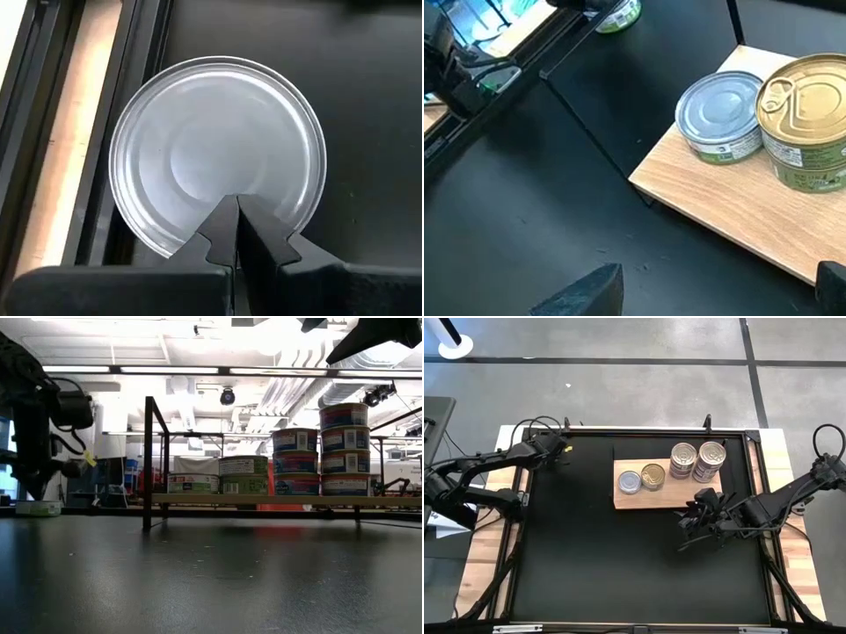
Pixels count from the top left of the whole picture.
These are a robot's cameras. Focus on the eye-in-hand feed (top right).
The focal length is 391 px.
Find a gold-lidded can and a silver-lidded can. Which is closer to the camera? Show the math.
Gold-lidded can: at (820, 115), depth: about 26.6 cm
Silver-lidded can: at (719, 113), depth: about 34.1 cm
Compare the depths: 26.6 < 34.1
Answer: gold-lidded can
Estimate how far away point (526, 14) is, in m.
0.69
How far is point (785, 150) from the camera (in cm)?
27.5
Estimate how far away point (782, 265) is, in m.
0.30
